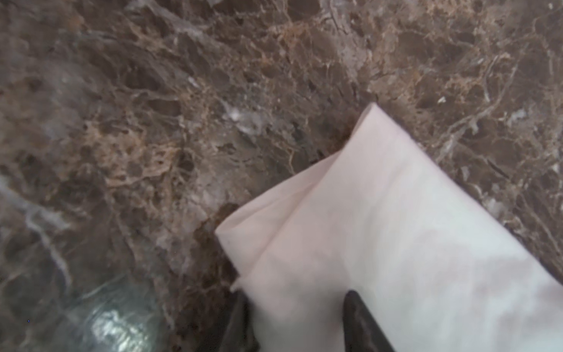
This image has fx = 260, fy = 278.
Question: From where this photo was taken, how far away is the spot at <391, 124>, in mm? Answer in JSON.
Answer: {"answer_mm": 110}

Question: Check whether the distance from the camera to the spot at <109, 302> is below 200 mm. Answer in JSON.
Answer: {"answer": true}

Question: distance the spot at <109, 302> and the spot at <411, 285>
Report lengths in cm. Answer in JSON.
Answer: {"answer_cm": 11.4}

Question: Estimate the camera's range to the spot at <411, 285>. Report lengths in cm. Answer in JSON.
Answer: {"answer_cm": 10.8}

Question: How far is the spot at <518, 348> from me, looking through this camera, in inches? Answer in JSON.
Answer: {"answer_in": 4.5}

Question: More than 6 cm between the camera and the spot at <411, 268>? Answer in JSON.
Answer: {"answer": true}

